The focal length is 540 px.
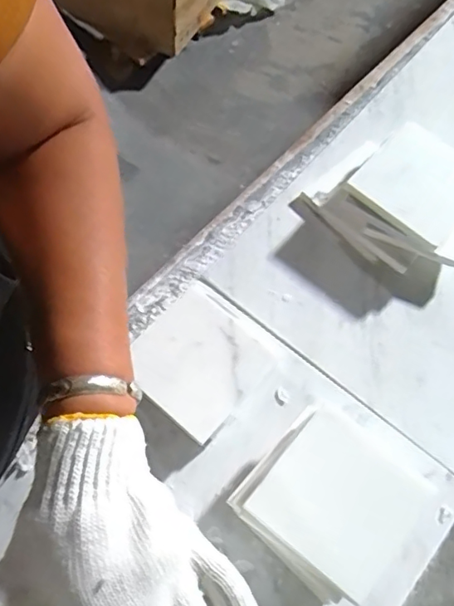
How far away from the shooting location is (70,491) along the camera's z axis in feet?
0.875

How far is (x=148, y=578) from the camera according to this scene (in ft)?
0.833

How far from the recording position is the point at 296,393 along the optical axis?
484 millimetres

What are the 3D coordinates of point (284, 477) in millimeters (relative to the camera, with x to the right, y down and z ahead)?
(41, 128, 385)

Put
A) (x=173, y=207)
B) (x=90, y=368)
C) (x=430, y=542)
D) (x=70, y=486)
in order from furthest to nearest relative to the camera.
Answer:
(x=173, y=207) → (x=430, y=542) → (x=90, y=368) → (x=70, y=486)

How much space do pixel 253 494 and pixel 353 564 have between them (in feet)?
0.264

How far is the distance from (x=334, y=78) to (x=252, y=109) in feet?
0.900

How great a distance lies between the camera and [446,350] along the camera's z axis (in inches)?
20.58

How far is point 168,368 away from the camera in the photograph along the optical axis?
1.494ft

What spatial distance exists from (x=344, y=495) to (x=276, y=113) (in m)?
1.485

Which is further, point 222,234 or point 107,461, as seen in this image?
point 222,234

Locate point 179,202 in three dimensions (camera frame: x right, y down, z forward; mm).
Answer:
(-139, -274, 1583)

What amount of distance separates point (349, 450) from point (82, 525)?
20.9 centimetres

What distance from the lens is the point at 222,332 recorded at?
473 mm

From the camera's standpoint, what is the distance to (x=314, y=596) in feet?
1.338

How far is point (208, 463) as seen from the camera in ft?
1.481

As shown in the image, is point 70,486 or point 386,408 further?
point 386,408

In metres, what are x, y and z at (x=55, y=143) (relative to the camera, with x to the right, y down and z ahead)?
(-0.102, -0.092, 0.329)

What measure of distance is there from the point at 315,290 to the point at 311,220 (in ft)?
0.258

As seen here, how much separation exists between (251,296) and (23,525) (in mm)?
309

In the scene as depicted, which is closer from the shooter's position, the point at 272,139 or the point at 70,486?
the point at 70,486

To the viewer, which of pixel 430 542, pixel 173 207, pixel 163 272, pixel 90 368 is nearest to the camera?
pixel 90 368

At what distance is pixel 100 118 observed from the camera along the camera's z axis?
0.350m
